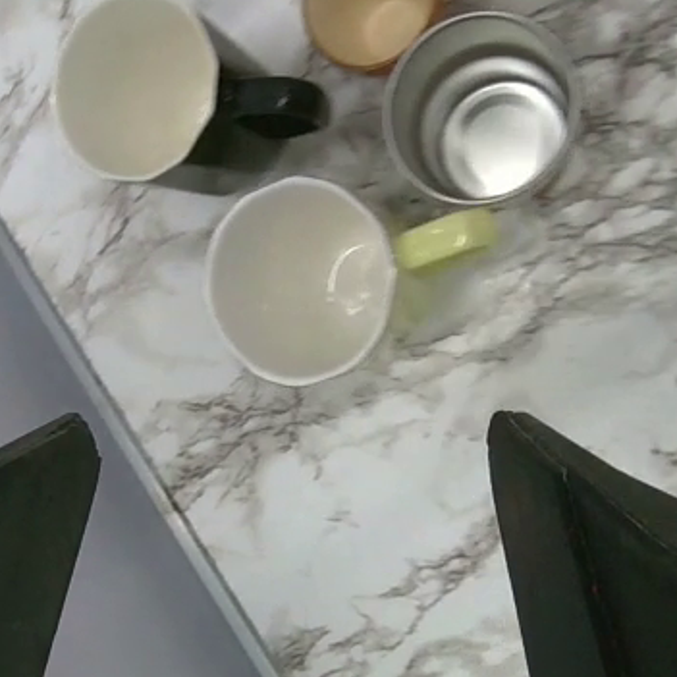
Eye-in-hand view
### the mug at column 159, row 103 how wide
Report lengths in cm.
The span of the mug at column 159, row 103 from edge to edge is 7.2 cm.

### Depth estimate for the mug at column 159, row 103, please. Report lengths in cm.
The camera is separated from the mug at column 159, row 103 by 32.2 cm.

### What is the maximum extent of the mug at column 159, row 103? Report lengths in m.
The overall length of the mug at column 159, row 103 works out to 0.112 m.

